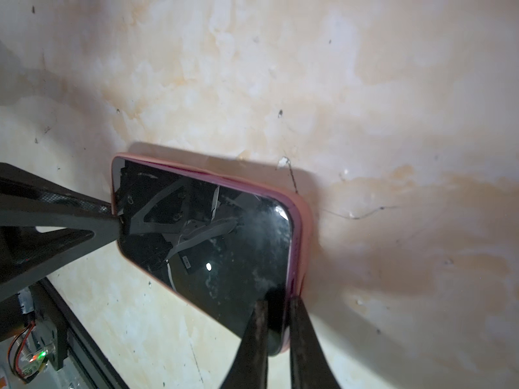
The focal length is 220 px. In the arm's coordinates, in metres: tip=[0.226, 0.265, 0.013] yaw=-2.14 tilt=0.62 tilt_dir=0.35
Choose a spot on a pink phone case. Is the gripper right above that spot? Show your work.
Pink phone case: pixel (297, 252)
Spot straight below the gripper: (275, 309)
Gap right in the picture ≈ 0.010 m
Gap up in the picture ≈ 0.027 m
Picture right, in the arm's axes = (cos(yaw), sin(yaw)) = (cos(-2.14), sin(-2.14)) = (-0.539, -0.842)
Picture up, in the arm's axes = (-sin(yaw), cos(yaw)) = (0.842, -0.539)
Move = gap right × picture right + gap up × picture up = 0.010 × (-0.539, -0.842) + 0.027 × (0.842, -0.539) = (0.017, -0.023) m
New position = tip + move = (0.226, 0.265) + (0.017, -0.023) = (0.243, 0.242) m
Distance to move = √(0.017² + (-0.023)²) = 0.029 m
Lined up (within 0.02 m)? 0.029 ≥ 0.02, so no
